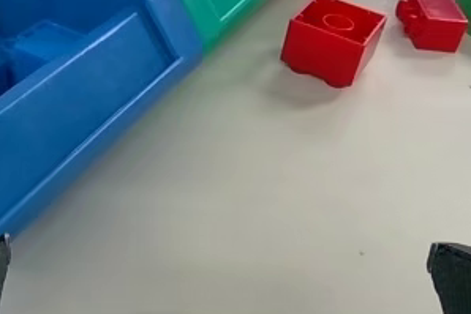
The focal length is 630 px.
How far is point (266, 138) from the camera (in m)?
0.228
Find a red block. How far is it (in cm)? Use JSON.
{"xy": [332, 37], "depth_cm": 24.1}
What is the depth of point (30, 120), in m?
0.154
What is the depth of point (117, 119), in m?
0.175
